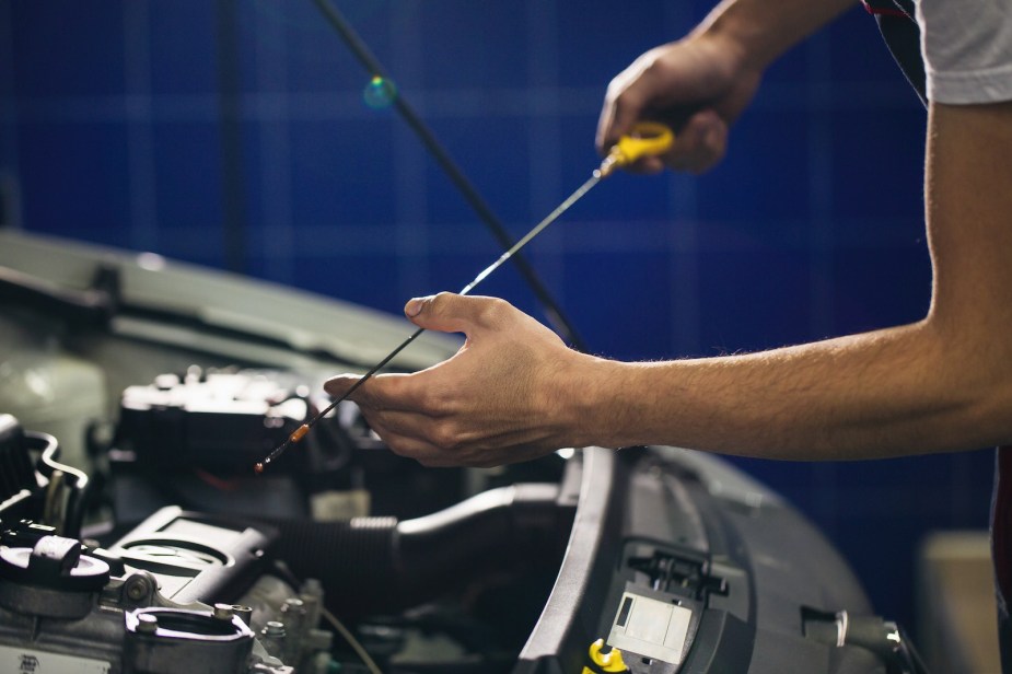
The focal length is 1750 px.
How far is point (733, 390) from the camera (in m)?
0.942
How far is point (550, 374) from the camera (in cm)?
95.6
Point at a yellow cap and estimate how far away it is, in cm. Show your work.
Position in the image: (638, 146)
Edges: (598, 169), (670, 129)
Size in pixels = sqrt((670 - 598)^2 + (169 - 129)^2) = 82 px
Actual size: about 6.1 cm
Distance = focal length * actual size / size in pixels = 1750 * 6.1 / 82 = 130.2 cm
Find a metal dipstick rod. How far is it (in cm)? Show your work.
Position in the image: (608, 165)
Edges: (257, 471), (664, 126)
Size in pixels = sqrt((664 - 257)^2 + (471 - 126)^2) = 534 px
Actual size: about 40.1 cm
Distance = focal length * actual size / size in pixels = 1750 * 40.1 / 534 = 131.4 cm
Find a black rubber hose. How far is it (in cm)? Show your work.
Position in the image: (425, 547)
Edges: (293, 571), (569, 523)
Size in pixels = sqrt((569 - 293)^2 + (571 - 523)^2) = 280 px
Actual size: about 18.7 cm
Distance = focal length * actual size / size in pixels = 1750 * 18.7 / 280 = 116.9 cm
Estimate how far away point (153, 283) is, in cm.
151.7
